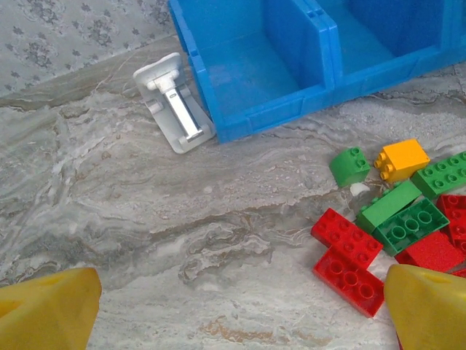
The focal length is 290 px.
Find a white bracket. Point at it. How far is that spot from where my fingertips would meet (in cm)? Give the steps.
Where the fingertips would meet: at (240, 283), depth ≈ 9.3 cm
White bracket: at (185, 124), depth ≈ 36.9 cm
Forward = object depth − fingertip depth = 36.9 − 9.3 = 27.6 cm
Right of the fingertips ≈ -6.7 cm
Down from the fingertips ≈ -10.1 cm
Total distance = √(forward² + right² + down²) = √(27.6² + (-6.7)² + (-10.1)²) = 30.1 cm
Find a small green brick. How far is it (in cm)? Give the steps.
Position in the image: (350, 168)
Edges: (333, 174), (366, 160)
Span in pixels = √((366 − 333)² + (174 − 160)²) = 36 px
Actual span ≈ 4.0 cm
Distance = focal length × actual span / span in pixels = 290 × 4.0 / 36 = 32.2 cm
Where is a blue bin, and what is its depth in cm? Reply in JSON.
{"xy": [272, 62], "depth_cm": 45.4}
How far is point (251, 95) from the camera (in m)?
0.425
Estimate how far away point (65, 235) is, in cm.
35.4
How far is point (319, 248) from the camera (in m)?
0.305
